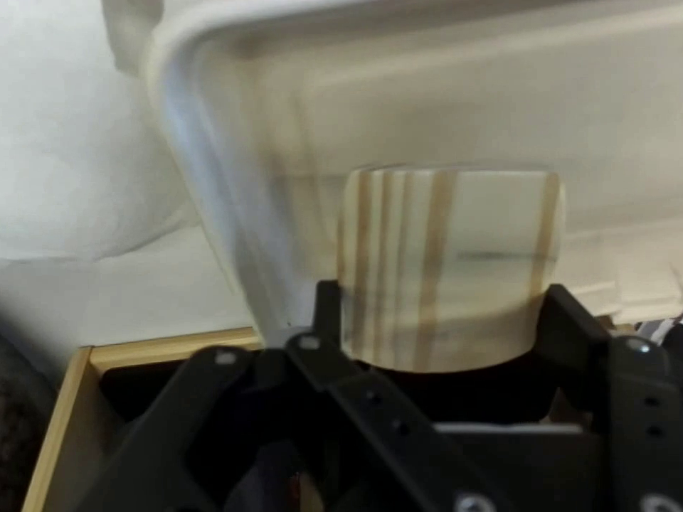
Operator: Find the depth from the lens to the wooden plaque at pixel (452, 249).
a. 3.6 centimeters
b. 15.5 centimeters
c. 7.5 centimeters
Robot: b.
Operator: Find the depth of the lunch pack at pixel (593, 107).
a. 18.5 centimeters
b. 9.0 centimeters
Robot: a.
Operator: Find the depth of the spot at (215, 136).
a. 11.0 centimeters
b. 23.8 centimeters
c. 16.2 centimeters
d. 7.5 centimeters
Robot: c.
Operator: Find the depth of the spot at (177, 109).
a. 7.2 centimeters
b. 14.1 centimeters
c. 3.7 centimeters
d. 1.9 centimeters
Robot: b.
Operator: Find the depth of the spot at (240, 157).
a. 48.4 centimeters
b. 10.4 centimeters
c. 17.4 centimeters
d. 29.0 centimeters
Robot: c.
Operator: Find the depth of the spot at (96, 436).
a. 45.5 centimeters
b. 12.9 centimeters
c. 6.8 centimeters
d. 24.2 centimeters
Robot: d.
